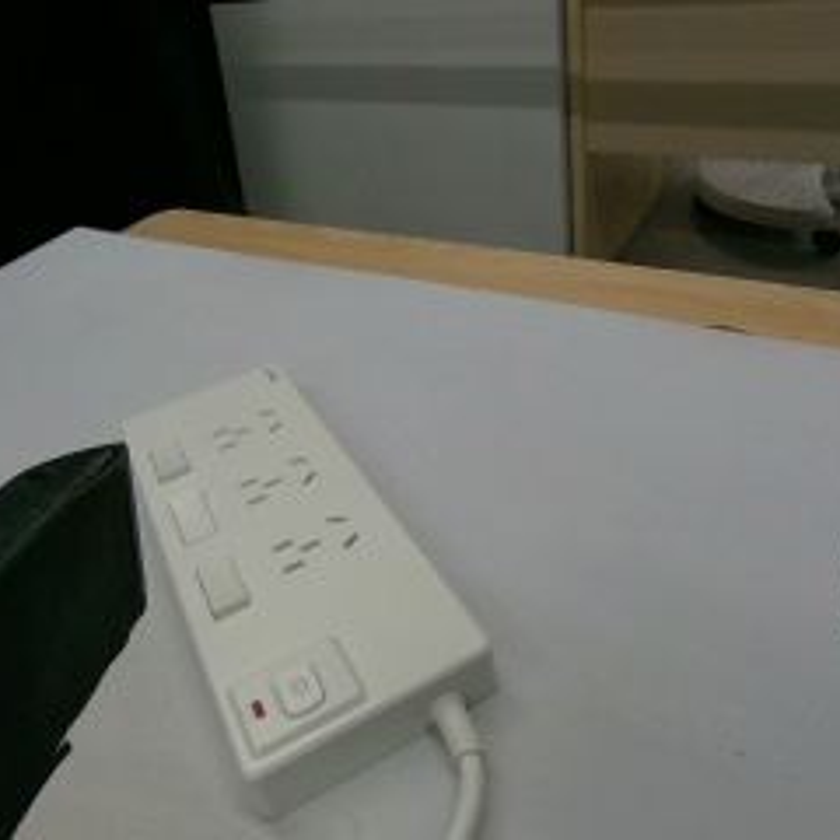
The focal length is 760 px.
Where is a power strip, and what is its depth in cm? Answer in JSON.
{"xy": [285, 586], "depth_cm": 27.4}
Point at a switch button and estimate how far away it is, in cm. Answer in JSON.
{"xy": [295, 687], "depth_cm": 23.8}
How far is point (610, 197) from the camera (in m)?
1.693
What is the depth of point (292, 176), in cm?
186.3
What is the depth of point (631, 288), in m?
0.497
